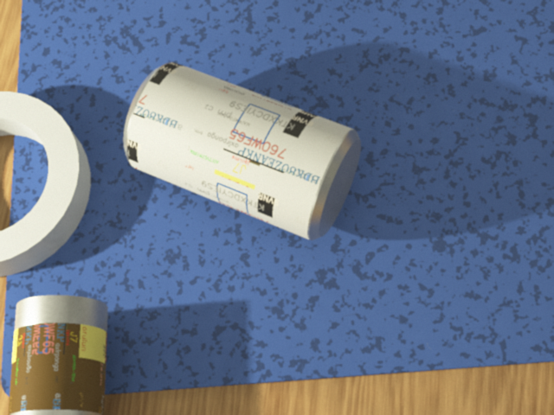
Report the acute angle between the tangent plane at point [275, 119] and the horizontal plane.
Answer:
22 deg.
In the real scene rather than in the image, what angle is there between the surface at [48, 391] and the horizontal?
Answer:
9 deg.
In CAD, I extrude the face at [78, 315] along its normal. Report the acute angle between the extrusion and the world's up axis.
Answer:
39 deg.
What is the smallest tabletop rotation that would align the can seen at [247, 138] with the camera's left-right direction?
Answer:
25 deg.
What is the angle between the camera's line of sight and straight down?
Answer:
22 deg.
